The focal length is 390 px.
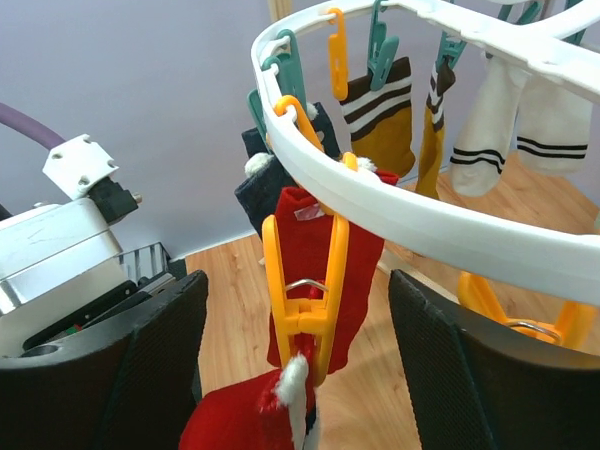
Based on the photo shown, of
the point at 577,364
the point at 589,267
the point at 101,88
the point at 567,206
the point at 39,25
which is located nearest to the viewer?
the point at 577,364

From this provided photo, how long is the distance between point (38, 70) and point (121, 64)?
97 millimetres

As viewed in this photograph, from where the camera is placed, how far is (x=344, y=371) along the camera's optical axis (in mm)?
535

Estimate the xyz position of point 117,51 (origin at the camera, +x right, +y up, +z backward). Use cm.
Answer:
(-23.2, 22.1, -49.1)

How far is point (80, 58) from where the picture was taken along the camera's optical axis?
0.484 metres

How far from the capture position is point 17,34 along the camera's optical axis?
0.447m

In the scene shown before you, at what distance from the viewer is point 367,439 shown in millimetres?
477

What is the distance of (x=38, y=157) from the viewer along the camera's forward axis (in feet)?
1.817

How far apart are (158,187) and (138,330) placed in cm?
60.5

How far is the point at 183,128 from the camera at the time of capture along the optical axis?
59.2 cm

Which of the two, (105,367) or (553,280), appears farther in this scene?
(553,280)

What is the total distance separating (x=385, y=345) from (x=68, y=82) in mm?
555

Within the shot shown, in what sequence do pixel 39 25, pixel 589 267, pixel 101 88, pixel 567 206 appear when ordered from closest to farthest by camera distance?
pixel 589 267
pixel 39 25
pixel 101 88
pixel 567 206

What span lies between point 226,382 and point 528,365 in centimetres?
55.0

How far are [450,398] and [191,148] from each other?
0.594 metres

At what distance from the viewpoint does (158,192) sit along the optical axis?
659 mm

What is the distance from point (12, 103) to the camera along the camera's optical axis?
49.5 cm

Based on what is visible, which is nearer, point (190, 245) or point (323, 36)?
point (323, 36)

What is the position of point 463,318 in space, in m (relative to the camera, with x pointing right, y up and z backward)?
(0.040, -0.023, -0.095)

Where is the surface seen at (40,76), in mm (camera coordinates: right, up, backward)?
(-327, 187, -484)

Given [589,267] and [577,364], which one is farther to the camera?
[589,267]

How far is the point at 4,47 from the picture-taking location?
0.452 metres

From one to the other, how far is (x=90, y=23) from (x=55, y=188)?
0.263 metres
